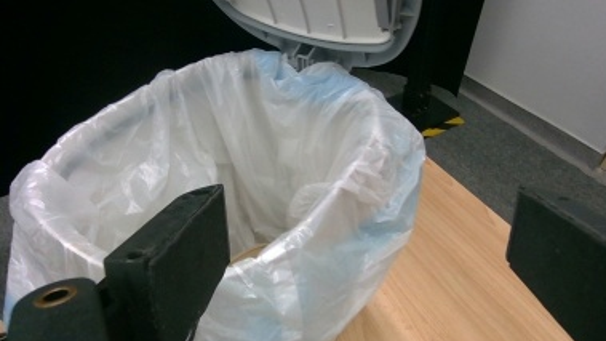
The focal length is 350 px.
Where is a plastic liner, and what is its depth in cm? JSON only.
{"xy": [240, 186], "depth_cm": 35.5}
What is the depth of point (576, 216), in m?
0.073
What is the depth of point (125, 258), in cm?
6.2
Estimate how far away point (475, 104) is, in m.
1.729
